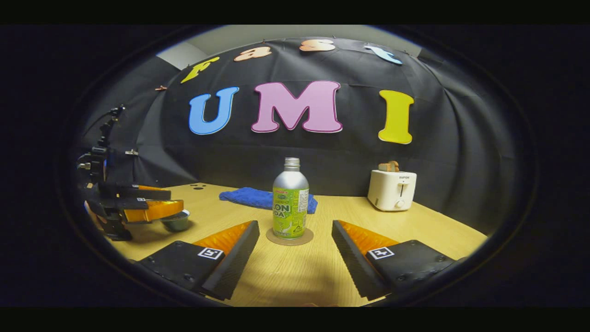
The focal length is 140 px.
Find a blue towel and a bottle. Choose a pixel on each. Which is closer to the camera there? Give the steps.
Blue towel: pixel (246, 196), depth ≈ 44.0 cm
Bottle: pixel (289, 186), depth ≈ 23.0 cm
Compare the depths: 23.0 < 44.0
Closer to the camera: bottle
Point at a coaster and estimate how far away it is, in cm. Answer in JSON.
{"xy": [300, 241], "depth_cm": 24.4}
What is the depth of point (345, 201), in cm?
50.4
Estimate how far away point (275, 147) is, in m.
0.55
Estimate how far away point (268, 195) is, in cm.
48.2
